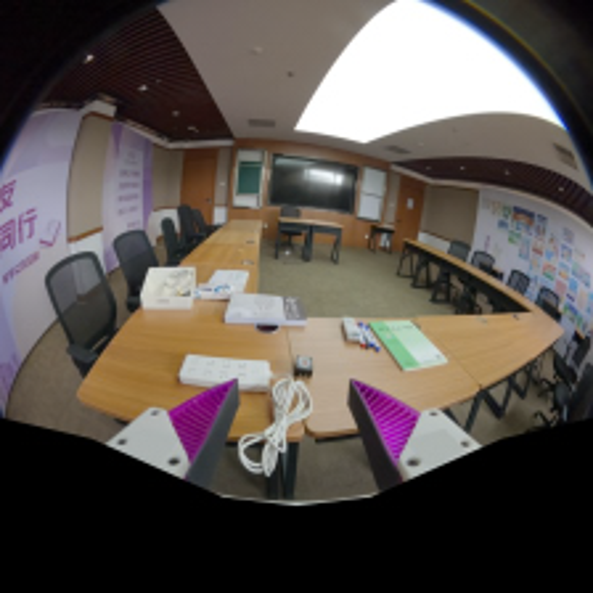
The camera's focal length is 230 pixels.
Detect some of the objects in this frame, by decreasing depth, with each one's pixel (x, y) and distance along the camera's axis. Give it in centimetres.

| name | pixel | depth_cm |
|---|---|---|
| wooden door | [411, 191] | 589.6 |
| whiteboard | [369, 205] | 582.2 |
| large black screen | [297, 181] | 528.6 |
| wooden door | [199, 165] | 478.9 |
| black office chair | [459, 250] | 366.6 |
| black office chair | [467, 300] | 278.6 |
| black office chair | [189, 231] | 249.3 |
| black office chair | [176, 250] | 206.8 |
| black office chair | [133, 250] | 136.2 |
| white book | [242, 308] | 81.8 |
| white storage box | [162, 287] | 80.6 |
| green book | [406, 342] | 74.6 |
| white power strip | [205, 371] | 50.3 |
| white coiled cable | [292, 401] | 48.9 |

